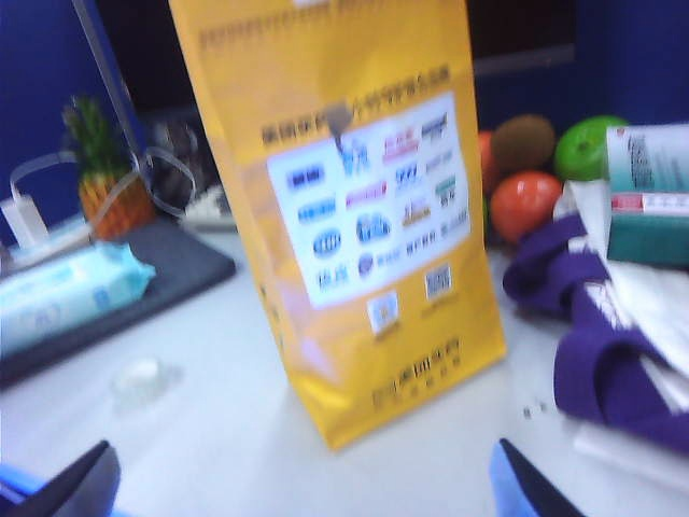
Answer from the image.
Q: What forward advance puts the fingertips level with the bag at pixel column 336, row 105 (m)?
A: Around 0.171 meters
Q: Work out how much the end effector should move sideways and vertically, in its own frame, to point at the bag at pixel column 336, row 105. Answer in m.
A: Left by 0.001 meters, up by 0.022 meters
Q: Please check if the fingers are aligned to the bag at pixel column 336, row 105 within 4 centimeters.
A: Yes
